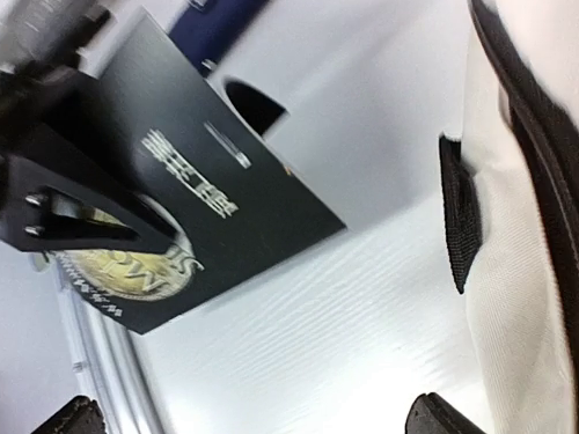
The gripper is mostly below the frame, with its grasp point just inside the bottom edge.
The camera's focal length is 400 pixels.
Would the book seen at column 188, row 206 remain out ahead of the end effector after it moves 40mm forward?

yes

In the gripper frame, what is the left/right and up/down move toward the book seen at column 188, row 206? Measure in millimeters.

left by 31 and up by 20

